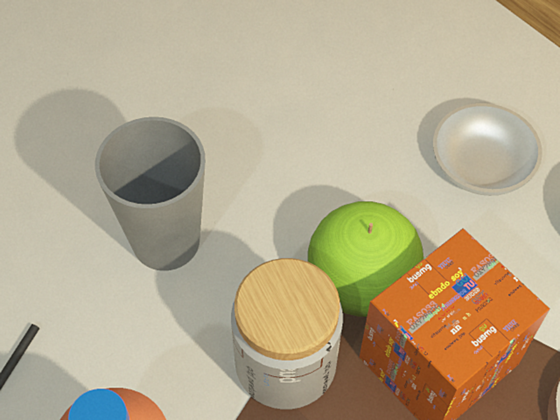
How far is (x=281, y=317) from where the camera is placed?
23.20 inches

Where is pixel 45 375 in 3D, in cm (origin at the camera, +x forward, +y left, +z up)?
(67.5, 16.4, -11.6)

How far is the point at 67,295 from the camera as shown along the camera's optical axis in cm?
70.7

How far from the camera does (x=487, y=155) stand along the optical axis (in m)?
0.768

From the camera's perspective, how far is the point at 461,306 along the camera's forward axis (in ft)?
1.966

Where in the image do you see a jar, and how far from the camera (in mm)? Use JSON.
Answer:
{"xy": [286, 332], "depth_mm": 584}

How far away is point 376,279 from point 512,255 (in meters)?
0.140

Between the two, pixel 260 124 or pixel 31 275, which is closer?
pixel 31 275

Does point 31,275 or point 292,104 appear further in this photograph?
point 292,104

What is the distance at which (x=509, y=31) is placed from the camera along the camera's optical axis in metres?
0.840

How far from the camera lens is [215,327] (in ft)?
2.278

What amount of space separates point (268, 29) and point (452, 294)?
338 mm

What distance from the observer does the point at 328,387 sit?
0.662m

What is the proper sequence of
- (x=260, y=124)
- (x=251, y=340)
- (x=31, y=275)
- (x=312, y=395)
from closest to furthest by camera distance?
(x=251, y=340), (x=312, y=395), (x=31, y=275), (x=260, y=124)

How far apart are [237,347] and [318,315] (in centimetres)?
6.0

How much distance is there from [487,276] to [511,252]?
125mm

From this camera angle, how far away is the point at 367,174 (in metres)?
0.763

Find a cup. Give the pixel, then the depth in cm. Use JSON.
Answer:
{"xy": [155, 177], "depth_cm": 70.4}

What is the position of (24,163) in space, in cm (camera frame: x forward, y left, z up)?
(76.7, 20.4, 3.7)
